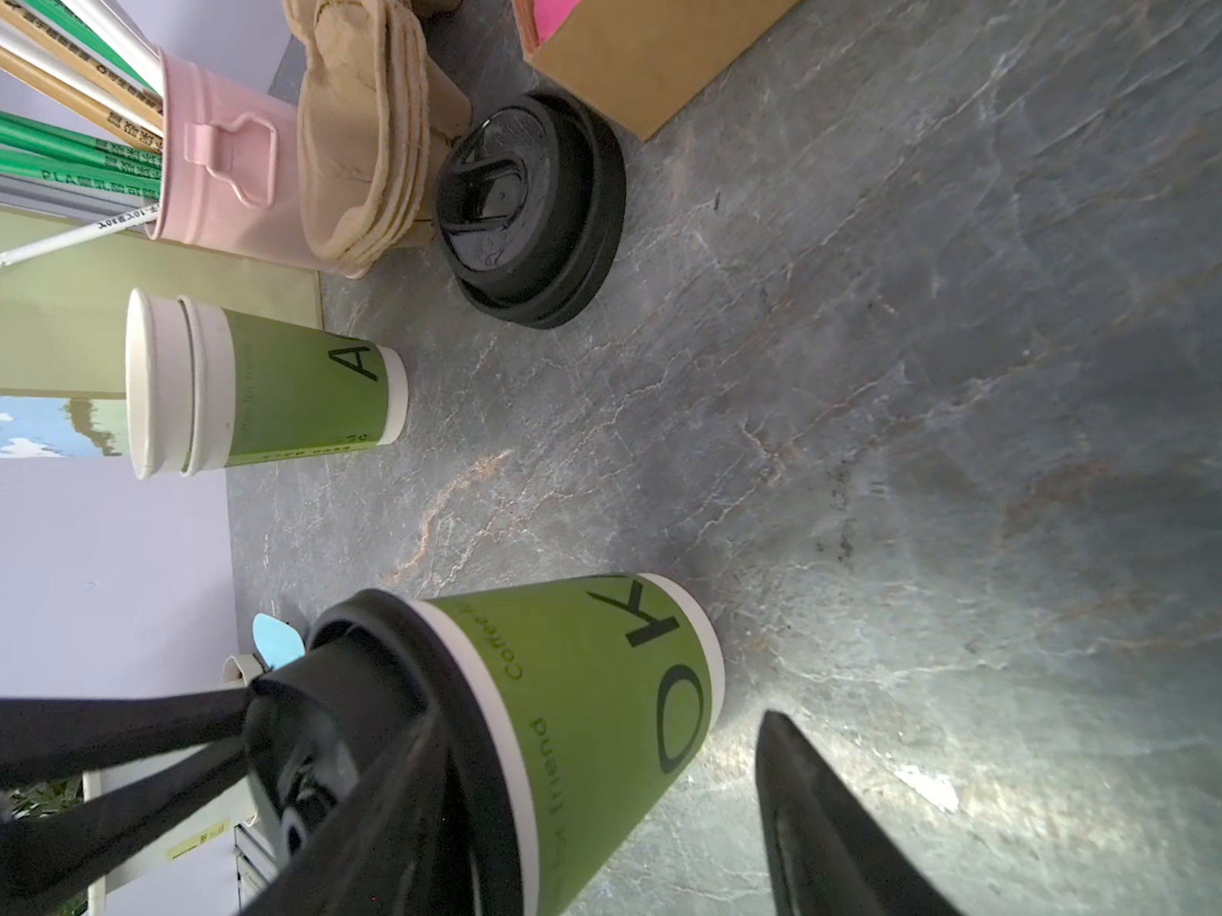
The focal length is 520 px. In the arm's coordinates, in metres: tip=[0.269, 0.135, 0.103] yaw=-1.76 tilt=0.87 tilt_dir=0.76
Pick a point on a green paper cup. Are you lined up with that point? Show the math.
Green paper cup: at (573, 677)
Spot straight below the gripper: (801, 616)
Offset right in the picture ≈ -0.027 m
Offset up in the picture ≈ -0.002 m
Picture right, in the arm's axes = (cos(yaw), sin(yaw)) = (cos(-1.76), sin(-1.76)) = (-0.188, -0.982)
Picture up, in the arm's axes = (-sin(yaw), cos(yaw)) = (0.982, -0.188)
Move = offset right · picture right + offset up · picture up = -0.027 · (-0.188, -0.982) + (-0.002) · (0.982, -0.188) = (0.003, 0.027) m
Goal = tip + move = (0.269, 0.135) + (0.003, 0.027) = (0.272, 0.162) m
Distance to move = √(0.003² + 0.027²) = 0.027 m
Lined up (within 0.02 m)? 0.027 ≥ 0.02, so no
